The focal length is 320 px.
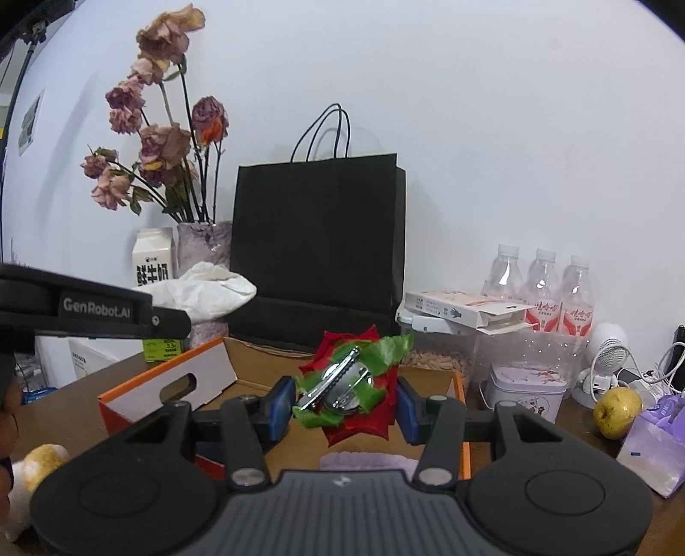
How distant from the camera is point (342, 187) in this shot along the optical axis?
0.387 meters

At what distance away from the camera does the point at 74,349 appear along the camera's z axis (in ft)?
2.919

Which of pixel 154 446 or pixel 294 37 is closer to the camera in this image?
pixel 154 446

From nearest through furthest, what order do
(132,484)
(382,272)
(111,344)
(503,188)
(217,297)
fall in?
(132,484)
(217,297)
(382,272)
(503,188)
(111,344)

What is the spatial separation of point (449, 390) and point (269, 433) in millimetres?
297

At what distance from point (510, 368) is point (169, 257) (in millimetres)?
548

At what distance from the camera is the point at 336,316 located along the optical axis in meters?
0.420

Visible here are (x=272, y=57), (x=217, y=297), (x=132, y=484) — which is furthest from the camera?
(x=272, y=57)

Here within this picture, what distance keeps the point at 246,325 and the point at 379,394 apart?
0.380 metres

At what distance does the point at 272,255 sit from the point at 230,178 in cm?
24.3

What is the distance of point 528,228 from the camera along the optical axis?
0.419m

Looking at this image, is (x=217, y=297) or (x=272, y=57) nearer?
(x=217, y=297)

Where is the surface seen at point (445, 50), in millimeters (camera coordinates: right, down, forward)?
(172, -439, 387)

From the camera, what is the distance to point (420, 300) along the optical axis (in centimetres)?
40.7

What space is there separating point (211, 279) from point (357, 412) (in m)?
0.160

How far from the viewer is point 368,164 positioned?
365 mm

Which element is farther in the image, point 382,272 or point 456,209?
point 456,209

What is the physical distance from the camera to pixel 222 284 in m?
0.223

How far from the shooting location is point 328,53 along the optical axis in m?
0.445

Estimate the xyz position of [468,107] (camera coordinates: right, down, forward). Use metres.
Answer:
(0.198, -0.320, 0.405)

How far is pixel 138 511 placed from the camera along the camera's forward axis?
0.038 m

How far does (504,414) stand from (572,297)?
1.400 feet

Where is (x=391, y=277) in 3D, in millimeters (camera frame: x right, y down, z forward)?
(57, -37, 383)
